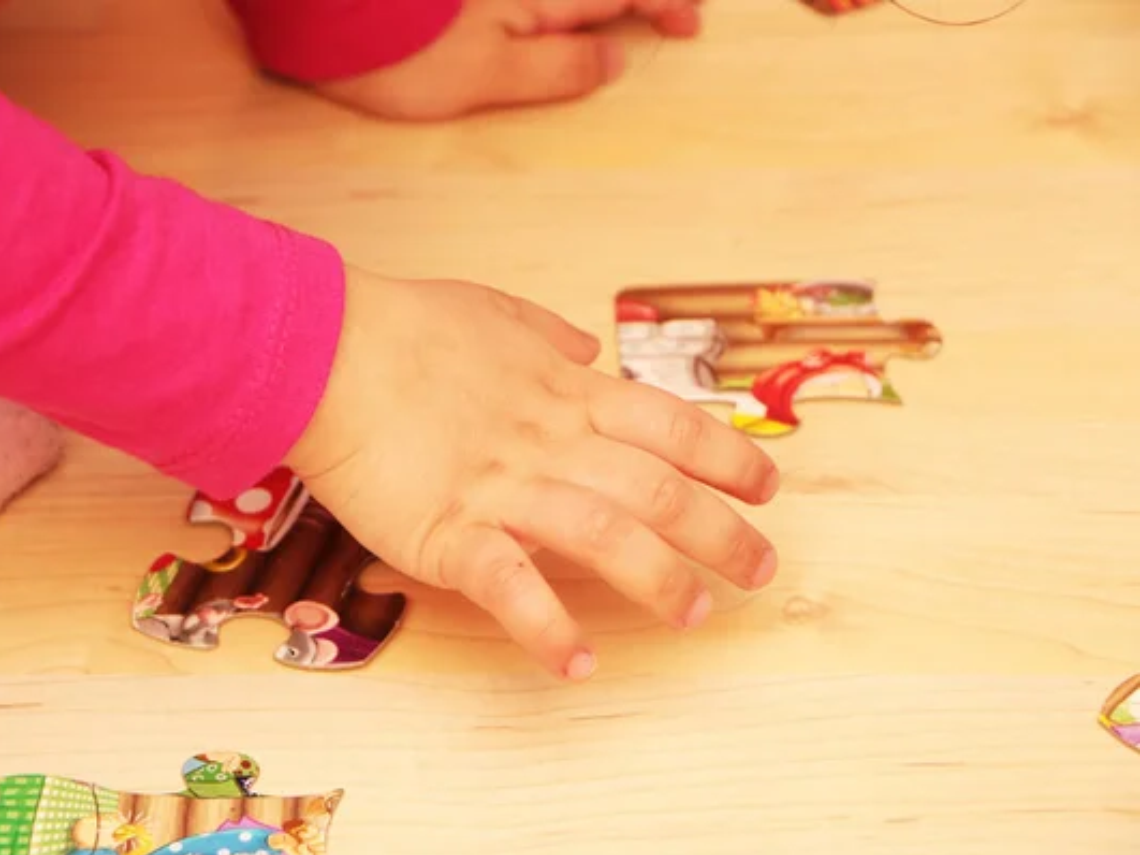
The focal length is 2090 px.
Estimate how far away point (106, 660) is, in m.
0.442
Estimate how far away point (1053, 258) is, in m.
0.506
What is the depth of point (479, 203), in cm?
53.0
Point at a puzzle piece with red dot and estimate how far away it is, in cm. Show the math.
Location: (273, 581)
Endpoints: (151, 568), (404, 598)
Apparent span = sqrt((404 - 151)**2 + (598 - 568)**2) = 255 px
Actual span ~ 5.5 cm
Depth = focal length * actual span / apparent span = 2090 * 5.5 / 255 = 45.1 cm
